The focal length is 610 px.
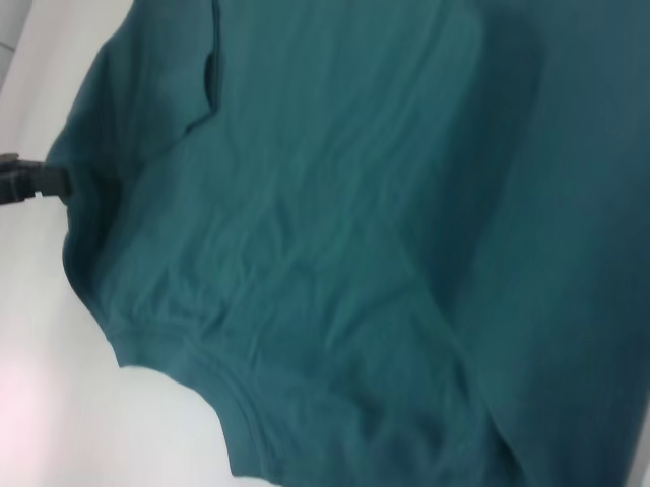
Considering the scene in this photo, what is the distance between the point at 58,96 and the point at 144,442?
0.420m

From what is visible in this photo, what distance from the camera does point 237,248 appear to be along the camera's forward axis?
0.359 meters

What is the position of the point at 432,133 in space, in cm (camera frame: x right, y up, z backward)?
(4.2, 4.7, -25.8)

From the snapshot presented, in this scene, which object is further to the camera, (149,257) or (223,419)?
(149,257)

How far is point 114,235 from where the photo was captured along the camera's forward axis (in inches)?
18.60

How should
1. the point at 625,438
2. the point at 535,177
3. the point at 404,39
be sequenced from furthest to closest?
the point at 404,39
the point at 535,177
the point at 625,438

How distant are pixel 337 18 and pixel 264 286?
0.156 metres

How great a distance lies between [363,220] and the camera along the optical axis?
29.5cm

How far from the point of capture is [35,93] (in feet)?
2.310

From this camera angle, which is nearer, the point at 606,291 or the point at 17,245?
the point at 606,291

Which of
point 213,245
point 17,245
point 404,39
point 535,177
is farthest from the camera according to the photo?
point 17,245

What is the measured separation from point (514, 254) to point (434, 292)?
0.119ft

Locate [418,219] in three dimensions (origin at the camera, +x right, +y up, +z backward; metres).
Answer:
(0.036, 0.011, -0.252)

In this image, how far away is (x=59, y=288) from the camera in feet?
1.733

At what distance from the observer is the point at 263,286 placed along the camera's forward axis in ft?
1.088

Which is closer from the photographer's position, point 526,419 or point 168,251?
point 526,419

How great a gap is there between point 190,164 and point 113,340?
0.133m

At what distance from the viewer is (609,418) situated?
20.0 centimetres

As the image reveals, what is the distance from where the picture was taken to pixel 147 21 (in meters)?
0.513

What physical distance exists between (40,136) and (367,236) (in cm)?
50.2

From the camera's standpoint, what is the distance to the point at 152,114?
18.54 inches

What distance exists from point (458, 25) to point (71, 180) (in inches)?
12.76

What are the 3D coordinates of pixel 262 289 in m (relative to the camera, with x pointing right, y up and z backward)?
(-0.037, -0.023, -0.331)
